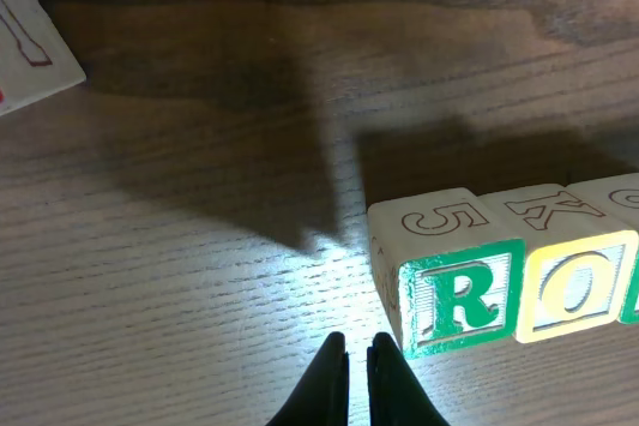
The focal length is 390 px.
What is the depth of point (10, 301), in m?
0.102
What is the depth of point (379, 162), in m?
0.104
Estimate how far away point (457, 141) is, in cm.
10.6
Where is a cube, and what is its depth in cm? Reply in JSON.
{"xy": [446, 251], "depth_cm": 8.4}
